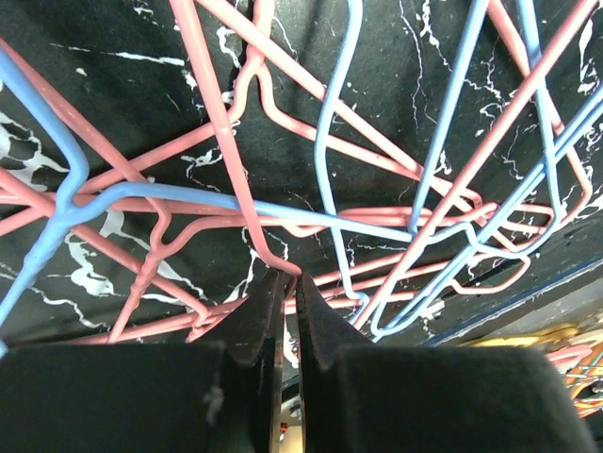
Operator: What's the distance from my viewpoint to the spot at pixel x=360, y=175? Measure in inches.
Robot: Around 6.1 in.
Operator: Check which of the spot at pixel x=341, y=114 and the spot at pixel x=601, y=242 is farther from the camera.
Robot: The spot at pixel x=601, y=242.
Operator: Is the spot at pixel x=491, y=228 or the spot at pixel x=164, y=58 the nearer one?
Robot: The spot at pixel x=164, y=58.
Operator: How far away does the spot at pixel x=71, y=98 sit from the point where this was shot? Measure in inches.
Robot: Around 4.0 in.
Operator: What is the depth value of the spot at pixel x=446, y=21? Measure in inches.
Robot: Around 4.7 in.
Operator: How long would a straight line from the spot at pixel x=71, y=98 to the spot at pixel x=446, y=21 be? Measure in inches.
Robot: Around 4.6 in.
